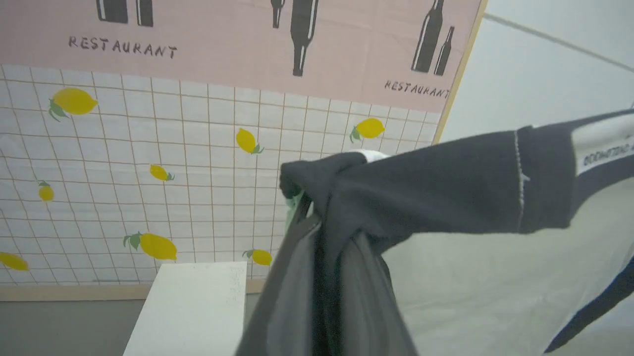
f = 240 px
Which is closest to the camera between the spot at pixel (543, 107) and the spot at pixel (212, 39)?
The spot at pixel (212, 39).
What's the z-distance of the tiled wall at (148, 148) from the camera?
Roughly 47.6 cm.
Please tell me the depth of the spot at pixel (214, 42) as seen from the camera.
Roughly 42.0 cm.
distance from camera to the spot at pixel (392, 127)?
Roughly 56.5 cm.
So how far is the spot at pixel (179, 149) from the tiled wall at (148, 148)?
Roughly 5.6 cm.
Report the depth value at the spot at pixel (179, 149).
Roughly 48.9 cm.
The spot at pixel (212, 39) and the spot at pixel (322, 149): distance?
Roughly 29.8 cm.
